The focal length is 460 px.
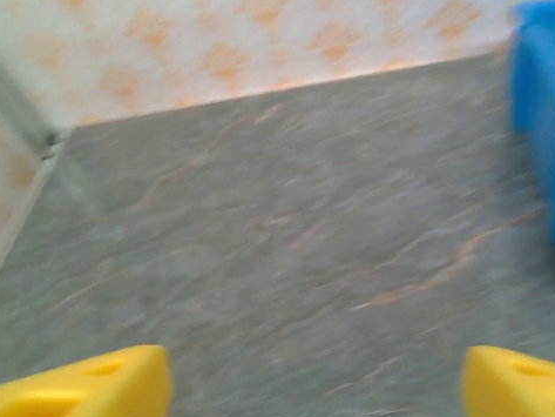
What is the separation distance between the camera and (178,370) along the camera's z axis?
0.36 metres

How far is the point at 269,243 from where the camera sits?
421mm

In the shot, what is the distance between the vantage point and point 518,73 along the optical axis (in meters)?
0.39

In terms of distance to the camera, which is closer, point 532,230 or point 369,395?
point 369,395

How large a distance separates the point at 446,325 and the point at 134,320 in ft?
0.84

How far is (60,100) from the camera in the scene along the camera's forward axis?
0.64 m

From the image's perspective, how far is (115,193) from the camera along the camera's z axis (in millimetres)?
524

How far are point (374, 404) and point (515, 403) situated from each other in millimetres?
256

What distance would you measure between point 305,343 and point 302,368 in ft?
0.06

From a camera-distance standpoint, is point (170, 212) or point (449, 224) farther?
point (170, 212)

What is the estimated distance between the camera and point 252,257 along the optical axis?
41.6cm

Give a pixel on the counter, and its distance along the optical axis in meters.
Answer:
(292, 243), 0.414 meters

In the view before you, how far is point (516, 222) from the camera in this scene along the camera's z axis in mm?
368

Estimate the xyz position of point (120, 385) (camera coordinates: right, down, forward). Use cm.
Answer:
(-2.5, 2.8, 7.6)

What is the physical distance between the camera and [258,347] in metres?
0.36

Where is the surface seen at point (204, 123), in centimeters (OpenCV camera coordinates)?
(-8.8, -10.4, 57.2)

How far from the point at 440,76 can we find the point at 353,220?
8.97 inches

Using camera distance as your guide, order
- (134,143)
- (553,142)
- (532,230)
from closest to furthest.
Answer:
(553,142)
(532,230)
(134,143)
